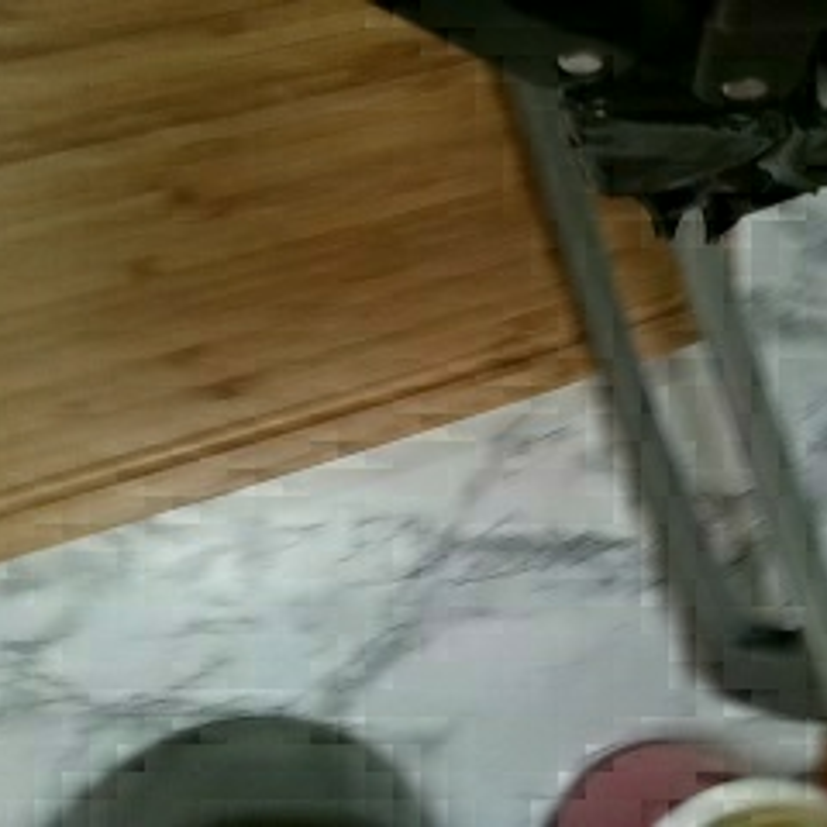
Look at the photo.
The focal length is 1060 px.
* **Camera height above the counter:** 42 centimetres
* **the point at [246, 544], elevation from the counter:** 0 centimetres
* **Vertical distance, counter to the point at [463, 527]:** 0 centimetres
